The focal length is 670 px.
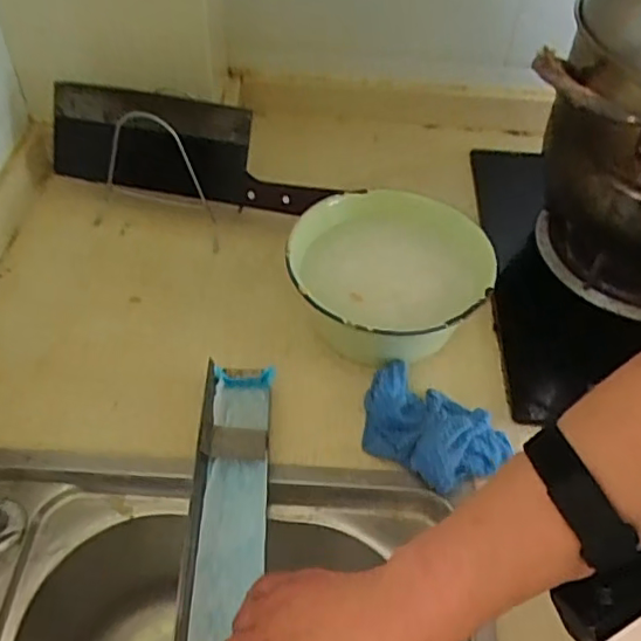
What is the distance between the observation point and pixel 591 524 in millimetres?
313

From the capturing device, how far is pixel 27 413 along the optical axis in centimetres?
56.1

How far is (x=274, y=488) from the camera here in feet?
1.75

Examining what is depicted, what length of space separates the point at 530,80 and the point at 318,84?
26.3 cm

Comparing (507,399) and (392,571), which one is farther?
(507,399)

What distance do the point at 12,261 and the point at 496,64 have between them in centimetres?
60.6

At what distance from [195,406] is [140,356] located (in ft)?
0.27

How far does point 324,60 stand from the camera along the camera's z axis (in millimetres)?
941

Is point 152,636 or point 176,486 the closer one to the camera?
point 176,486

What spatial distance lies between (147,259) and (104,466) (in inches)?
9.83

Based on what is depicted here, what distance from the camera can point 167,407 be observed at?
0.58 meters

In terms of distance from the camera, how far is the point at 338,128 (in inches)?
34.92

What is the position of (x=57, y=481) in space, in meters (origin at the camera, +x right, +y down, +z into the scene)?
(-0.209, 0.128, 0.537)

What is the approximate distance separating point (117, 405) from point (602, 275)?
472 millimetres

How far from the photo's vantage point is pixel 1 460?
536 millimetres

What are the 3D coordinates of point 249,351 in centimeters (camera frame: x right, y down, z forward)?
(-6.4, 2.8, 61.1)

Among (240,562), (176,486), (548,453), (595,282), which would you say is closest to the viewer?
(548,453)

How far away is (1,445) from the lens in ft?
1.78

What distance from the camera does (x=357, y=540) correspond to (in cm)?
53.5

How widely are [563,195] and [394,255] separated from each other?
183 mm

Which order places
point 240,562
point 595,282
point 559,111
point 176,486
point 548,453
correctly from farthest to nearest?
point 595,282, point 559,111, point 176,486, point 240,562, point 548,453

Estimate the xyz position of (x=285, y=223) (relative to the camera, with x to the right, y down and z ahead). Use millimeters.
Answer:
(-36, -100, 697)

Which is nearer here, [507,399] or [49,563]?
[49,563]
